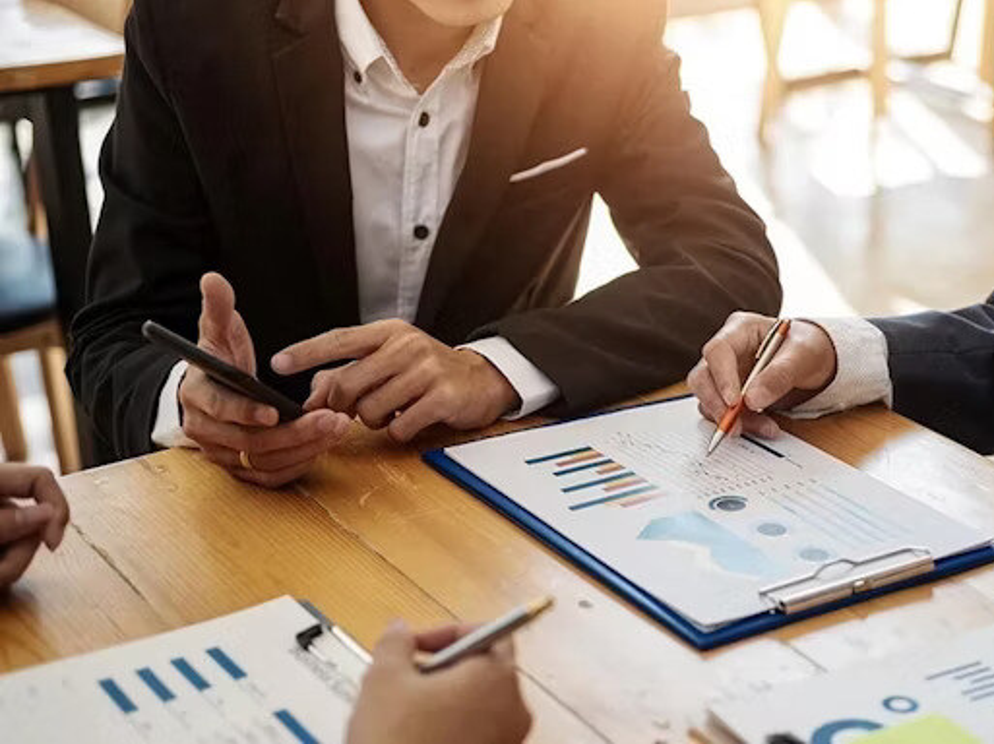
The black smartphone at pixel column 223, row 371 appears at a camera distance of 1.76 m.
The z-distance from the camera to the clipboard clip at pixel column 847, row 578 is 1.68 m.
